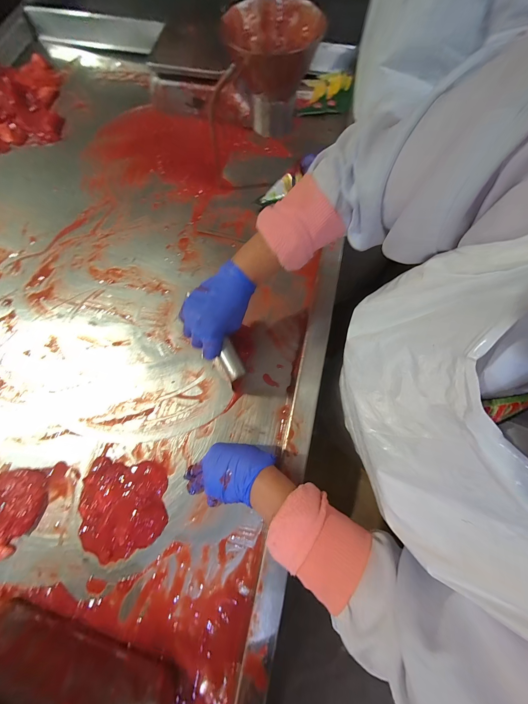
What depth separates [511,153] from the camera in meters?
0.127

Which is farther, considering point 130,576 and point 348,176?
point 130,576

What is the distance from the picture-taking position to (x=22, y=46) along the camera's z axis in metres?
0.693

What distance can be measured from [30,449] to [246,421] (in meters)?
0.380

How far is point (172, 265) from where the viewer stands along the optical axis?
53.1cm

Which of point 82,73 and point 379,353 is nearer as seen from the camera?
point 379,353

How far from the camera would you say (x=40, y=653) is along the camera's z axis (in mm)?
327

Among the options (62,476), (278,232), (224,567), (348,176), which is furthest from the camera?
(62,476)

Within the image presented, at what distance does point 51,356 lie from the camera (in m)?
0.474

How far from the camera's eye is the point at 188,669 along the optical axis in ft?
1.171

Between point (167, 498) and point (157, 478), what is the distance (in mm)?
34

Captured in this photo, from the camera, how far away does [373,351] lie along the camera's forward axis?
22.0 centimetres

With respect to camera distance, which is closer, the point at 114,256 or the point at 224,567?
the point at 224,567

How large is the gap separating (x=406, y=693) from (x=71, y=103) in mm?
1255

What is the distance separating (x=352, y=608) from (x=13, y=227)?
0.878 metres

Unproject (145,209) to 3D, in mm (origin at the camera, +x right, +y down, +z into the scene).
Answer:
(-280, -336, 569)

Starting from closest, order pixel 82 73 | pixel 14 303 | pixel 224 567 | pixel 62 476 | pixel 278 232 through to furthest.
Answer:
pixel 278 232 < pixel 224 567 < pixel 62 476 < pixel 14 303 < pixel 82 73

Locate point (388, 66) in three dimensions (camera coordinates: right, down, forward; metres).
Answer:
(0.222, -0.512, 0.434)

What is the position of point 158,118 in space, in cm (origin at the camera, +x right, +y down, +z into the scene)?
(-27.2, -60.0, 61.3)

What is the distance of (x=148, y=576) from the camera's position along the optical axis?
0.389m

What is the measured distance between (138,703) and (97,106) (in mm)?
1212

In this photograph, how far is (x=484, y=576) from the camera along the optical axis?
16.3 cm

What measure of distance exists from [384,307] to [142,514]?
45.0 cm
